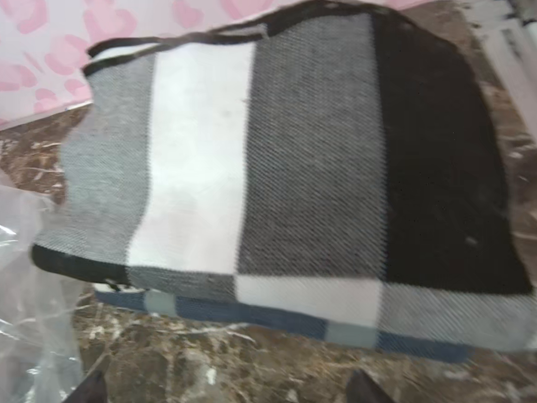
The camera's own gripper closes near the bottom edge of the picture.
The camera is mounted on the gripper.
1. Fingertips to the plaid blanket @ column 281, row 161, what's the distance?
132 mm, roughly.
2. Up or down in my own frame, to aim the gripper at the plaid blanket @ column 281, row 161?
Move the gripper up.
